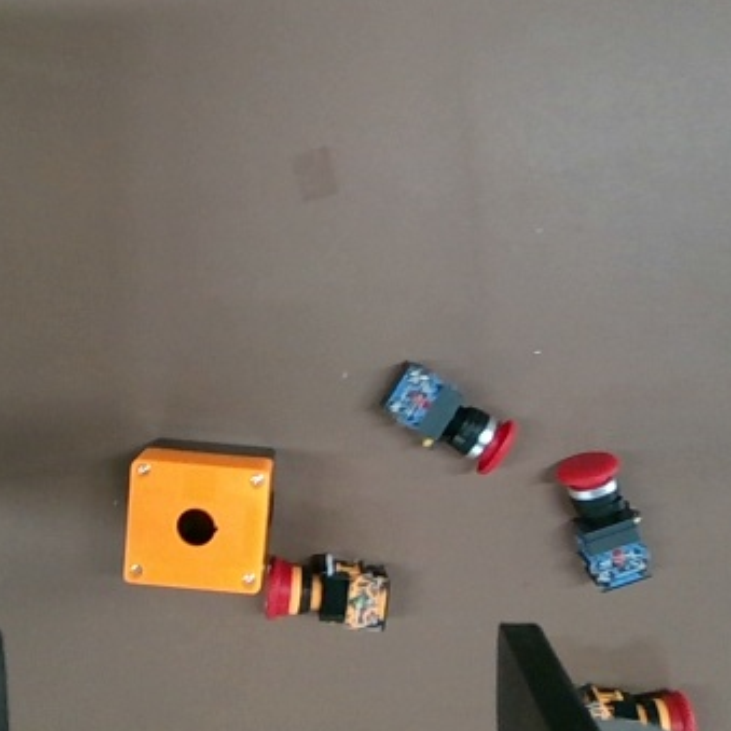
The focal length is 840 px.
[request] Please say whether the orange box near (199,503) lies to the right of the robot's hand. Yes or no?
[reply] No
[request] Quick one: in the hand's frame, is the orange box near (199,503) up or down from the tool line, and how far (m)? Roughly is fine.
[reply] Down by 0.06 metres.
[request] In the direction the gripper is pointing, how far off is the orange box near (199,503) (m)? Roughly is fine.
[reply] About 0.30 metres.
